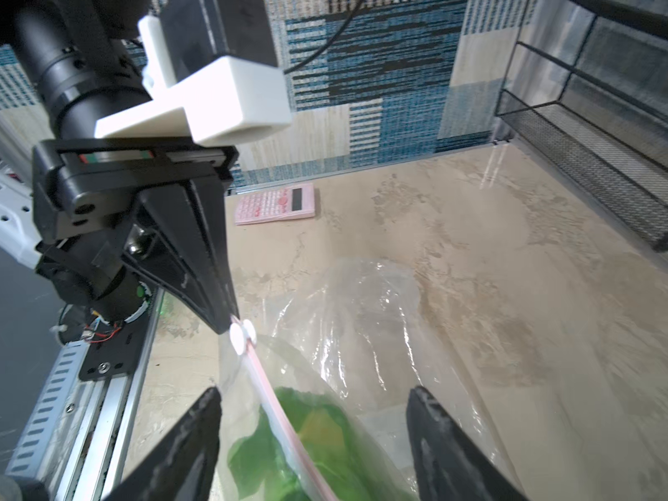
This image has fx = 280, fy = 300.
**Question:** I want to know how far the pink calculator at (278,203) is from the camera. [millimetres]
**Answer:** ~528 millimetres

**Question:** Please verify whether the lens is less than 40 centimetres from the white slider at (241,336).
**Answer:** yes

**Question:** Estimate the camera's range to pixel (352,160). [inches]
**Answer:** ~26.7 inches

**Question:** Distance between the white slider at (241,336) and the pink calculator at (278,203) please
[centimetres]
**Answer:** ~40.3 centimetres

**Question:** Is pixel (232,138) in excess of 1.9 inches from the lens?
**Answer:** yes

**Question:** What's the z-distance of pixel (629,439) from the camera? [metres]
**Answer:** ~0.295 metres

